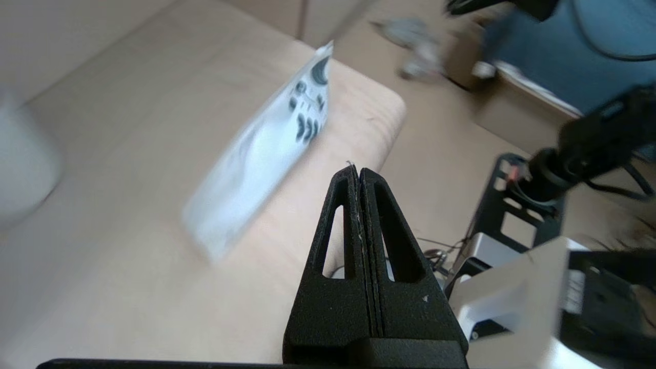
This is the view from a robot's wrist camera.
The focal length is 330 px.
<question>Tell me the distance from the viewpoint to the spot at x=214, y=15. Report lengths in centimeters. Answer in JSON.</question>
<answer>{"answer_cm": 47}</answer>
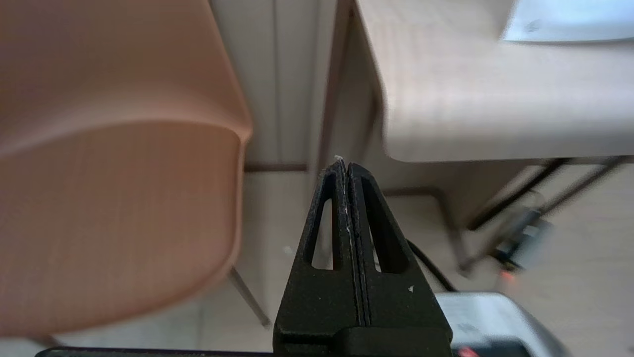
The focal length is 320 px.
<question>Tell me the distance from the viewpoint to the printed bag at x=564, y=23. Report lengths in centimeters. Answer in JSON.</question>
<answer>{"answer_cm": 30}</answer>
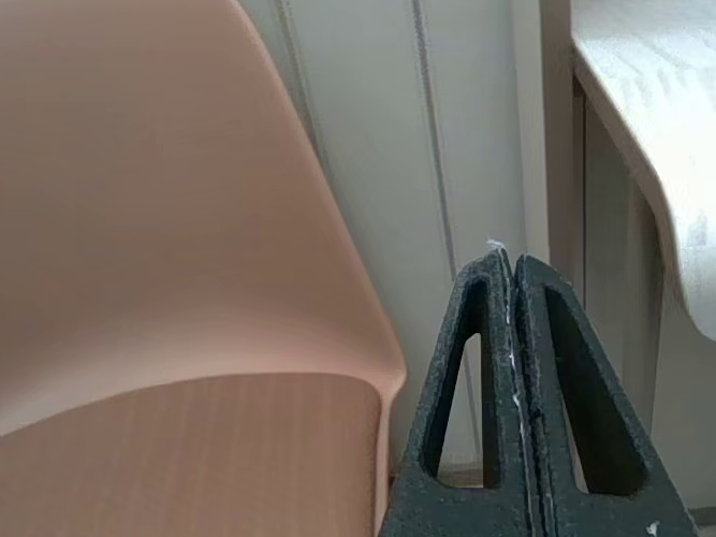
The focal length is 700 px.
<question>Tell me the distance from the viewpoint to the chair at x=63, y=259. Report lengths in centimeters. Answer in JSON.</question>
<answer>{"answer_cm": 61}</answer>
